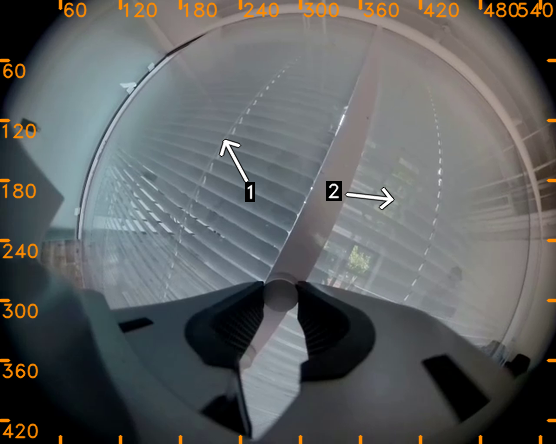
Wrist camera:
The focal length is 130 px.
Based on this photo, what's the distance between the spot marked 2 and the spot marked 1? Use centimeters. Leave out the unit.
25.0
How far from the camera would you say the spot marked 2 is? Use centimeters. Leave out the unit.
13.5
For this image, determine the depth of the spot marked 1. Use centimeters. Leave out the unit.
18.1
